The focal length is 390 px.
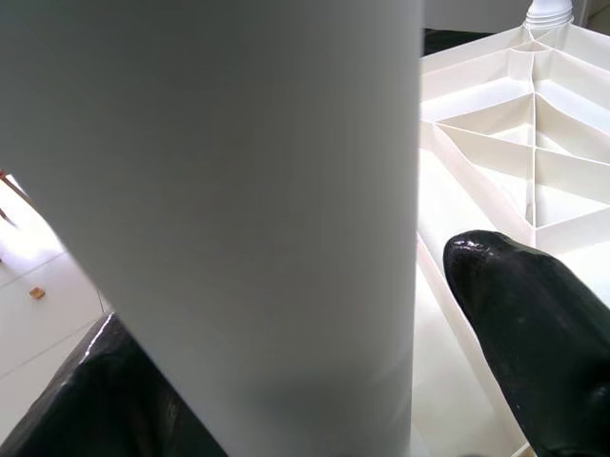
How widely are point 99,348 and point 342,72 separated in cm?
5.6

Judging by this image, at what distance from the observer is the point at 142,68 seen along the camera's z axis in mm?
39

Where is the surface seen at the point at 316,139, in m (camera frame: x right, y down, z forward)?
(0.001, -0.010, 0.046)

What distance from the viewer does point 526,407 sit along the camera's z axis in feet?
0.22

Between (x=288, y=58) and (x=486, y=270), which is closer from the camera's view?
(x=288, y=58)

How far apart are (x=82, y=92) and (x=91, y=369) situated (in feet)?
0.14

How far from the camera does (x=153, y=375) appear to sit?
6.4 centimetres

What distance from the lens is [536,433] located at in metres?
0.07

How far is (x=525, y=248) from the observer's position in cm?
7.9

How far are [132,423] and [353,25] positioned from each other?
0.220 feet

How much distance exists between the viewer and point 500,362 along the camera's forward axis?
73 millimetres

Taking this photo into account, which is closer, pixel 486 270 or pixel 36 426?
pixel 36 426

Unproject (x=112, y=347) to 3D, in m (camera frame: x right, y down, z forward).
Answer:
(-0.031, 0.020, 0.062)

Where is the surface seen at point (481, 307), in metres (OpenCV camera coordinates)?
(0.036, 0.017, 0.078)

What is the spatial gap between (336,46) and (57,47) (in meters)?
0.03

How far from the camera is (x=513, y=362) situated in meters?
0.07

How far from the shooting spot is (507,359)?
0.230 feet

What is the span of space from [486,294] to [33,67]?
8.1 centimetres

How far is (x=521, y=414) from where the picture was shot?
7.0 centimetres

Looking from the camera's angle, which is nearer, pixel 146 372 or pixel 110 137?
pixel 110 137
